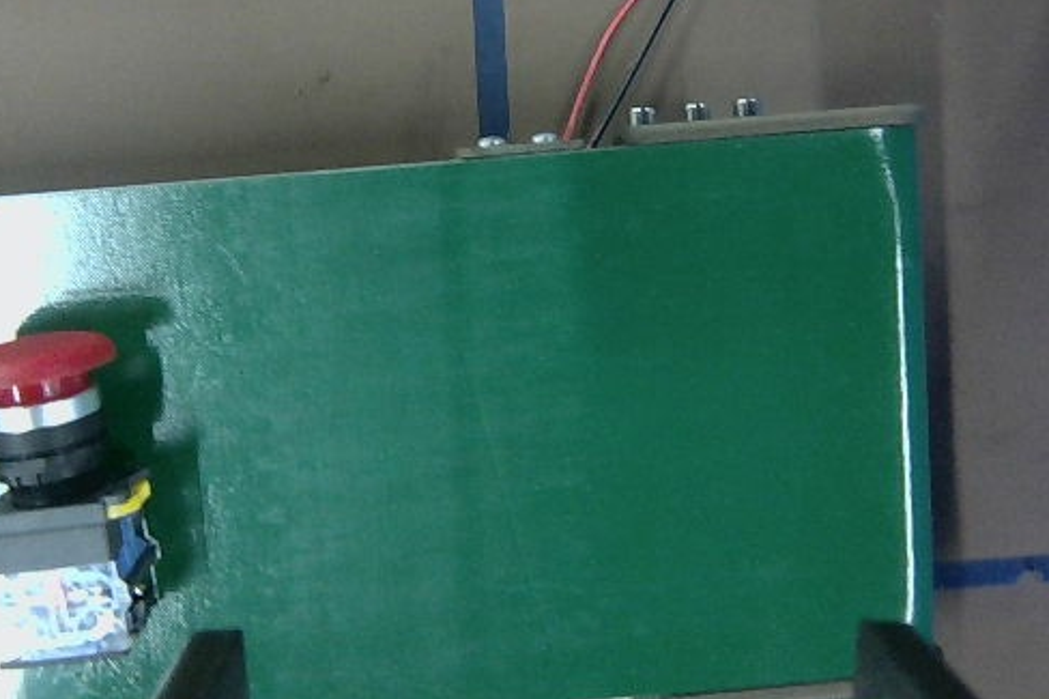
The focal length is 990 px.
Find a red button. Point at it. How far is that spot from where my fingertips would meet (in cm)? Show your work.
Where the fingertips would meet: at (546, 655), depth ≈ 16.0 cm
Red button: at (33, 368), depth ≈ 24.3 cm
Ahead = object depth − fingertip depth = 24.3 − 16.0 = 8.3 cm
Right of the fingertips ≈ -12.0 cm
Down from the fingertips ≈ -3.9 cm
Total distance = √(ahead² + right² + down²) = √(8.3² + (-12.0)² + (-3.9)²) = 15.1 cm
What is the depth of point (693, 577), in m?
0.272
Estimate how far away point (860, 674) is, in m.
0.143
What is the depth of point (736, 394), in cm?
26.9
